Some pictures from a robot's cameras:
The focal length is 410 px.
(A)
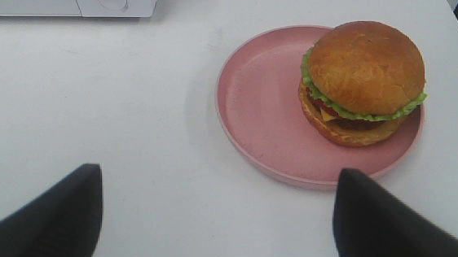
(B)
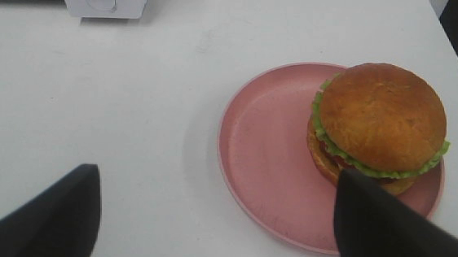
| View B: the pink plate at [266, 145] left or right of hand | Right. |
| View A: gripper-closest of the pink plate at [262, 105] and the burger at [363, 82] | The burger. |
